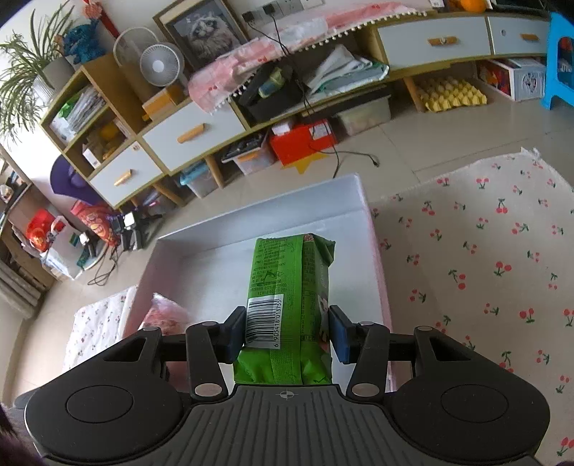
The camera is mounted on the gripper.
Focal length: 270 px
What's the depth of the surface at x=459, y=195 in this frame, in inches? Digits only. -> 8.8
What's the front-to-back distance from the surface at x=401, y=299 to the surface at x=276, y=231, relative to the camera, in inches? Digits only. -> 3.7
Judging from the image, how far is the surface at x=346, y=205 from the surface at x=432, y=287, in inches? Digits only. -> 4.6
